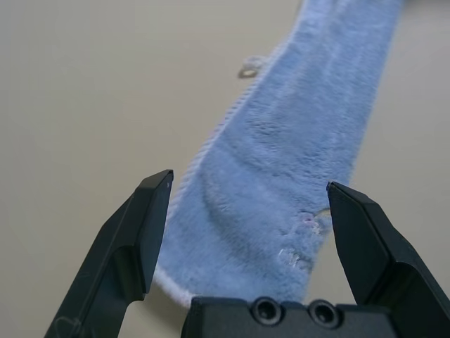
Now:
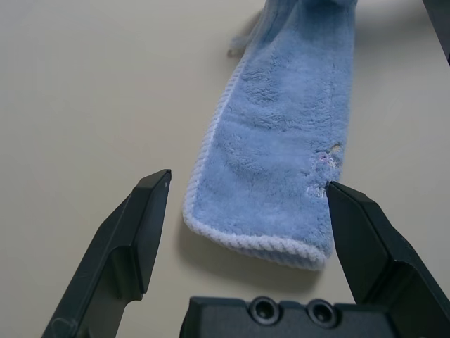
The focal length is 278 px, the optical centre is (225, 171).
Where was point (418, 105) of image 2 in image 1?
[434, 174]
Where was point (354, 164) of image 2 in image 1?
hidden
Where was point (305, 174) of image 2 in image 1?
[282, 234]
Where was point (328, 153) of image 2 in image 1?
[314, 216]
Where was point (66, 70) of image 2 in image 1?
[74, 57]
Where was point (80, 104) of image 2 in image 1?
[78, 97]
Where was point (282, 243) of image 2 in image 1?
hidden
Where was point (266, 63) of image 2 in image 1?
[277, 91]
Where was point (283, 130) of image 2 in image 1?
[274, 174]
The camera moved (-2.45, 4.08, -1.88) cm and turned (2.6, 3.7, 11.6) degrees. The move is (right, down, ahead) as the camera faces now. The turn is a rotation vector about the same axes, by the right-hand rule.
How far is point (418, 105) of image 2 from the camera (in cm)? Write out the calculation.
Match in image 1: (434, 174)
Lens distortion: small
With the camera's turn undone = (434, 174) rotated by (-2.6, -3.7, -11.6) degrees = (405, 148)
Disparity in y = 148 - 105 = 43 px
Pixels from centre = 148 - 171 = -23 px
Depth = (focal length * move down - pixels from centre * move ahead) / disparity = (278 * 4.08 - (-23) * (-1.88)) / 43 = (1134.24 - 43.24) / 43 = 1091 / 43 = 25.4 cm
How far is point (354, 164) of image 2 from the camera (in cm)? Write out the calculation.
Match in image 1: hidden, so can't triangulate
Depth by eye ~ 22.7 cm
